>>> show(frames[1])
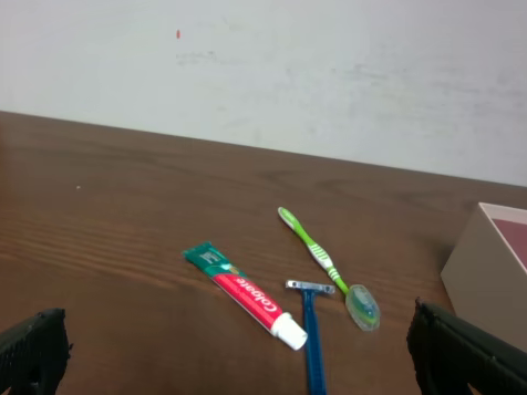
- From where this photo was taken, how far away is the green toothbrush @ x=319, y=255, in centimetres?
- 37.5 centimeters
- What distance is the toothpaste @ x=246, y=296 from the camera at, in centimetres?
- 30.5 centimeters
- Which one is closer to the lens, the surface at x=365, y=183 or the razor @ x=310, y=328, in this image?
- the razor @ x=310, y=328
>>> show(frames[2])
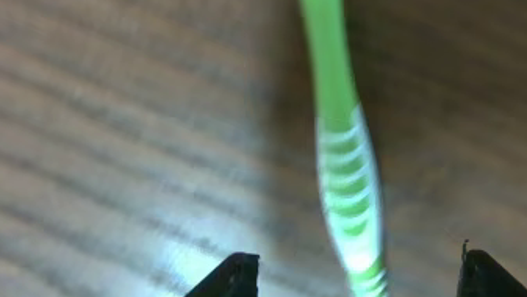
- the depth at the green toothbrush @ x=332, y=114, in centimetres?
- 12.6 centimeters
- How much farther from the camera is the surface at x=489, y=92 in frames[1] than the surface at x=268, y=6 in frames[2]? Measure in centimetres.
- 43.2 centimeters
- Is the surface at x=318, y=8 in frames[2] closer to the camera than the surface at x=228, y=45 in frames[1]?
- yes
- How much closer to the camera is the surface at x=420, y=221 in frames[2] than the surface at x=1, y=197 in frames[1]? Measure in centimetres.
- 27.5 centimeters
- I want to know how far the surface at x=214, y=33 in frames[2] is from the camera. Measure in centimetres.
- 13.1 centimeters
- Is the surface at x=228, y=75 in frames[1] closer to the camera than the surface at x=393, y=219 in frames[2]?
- no
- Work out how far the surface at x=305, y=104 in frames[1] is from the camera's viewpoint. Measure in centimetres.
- 58.8 centimeters
